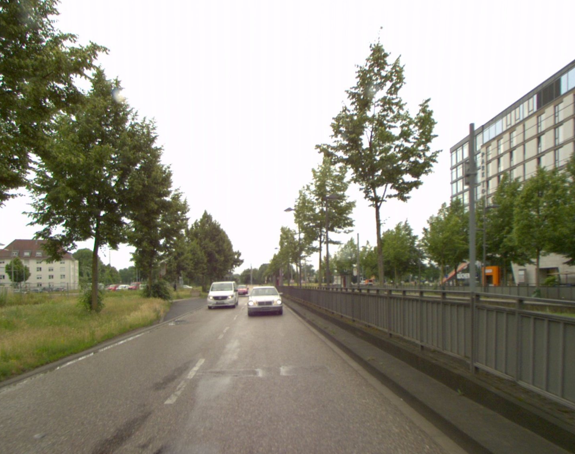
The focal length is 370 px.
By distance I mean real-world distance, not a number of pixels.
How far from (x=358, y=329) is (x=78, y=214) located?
1641 cm

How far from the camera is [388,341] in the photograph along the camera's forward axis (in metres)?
7.36

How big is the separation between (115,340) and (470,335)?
1004 cm

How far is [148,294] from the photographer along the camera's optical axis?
27699mm

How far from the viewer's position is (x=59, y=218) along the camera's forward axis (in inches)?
753

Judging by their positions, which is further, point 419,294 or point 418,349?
point 419,294

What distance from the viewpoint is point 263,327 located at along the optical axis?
1368 centimetres

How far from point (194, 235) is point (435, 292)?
36.3 metres

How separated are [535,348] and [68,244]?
21.0 metres

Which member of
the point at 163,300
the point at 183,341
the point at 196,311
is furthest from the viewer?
the point at 163,300

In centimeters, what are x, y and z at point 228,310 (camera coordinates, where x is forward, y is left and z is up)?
(2308, 390, -545)

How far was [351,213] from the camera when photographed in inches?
806

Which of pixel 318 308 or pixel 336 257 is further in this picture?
pixel 336 257

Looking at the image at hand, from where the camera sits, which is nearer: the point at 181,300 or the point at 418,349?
the point at 418,349

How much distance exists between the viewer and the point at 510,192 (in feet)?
132

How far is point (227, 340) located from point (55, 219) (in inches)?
519

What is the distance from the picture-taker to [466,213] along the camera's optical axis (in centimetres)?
5215

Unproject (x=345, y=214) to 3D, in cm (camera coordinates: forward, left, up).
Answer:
(1831, -268, 52)

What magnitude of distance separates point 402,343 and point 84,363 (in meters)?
7.93

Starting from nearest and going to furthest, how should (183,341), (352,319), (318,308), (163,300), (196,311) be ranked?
(352,319)
(183,341)
(318,308)
(196,311)
(163,300)

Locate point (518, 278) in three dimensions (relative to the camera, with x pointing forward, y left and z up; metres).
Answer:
(58.65, -34.95, -8.24)

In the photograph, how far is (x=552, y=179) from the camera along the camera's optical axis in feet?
65.1

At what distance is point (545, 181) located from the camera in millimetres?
20064
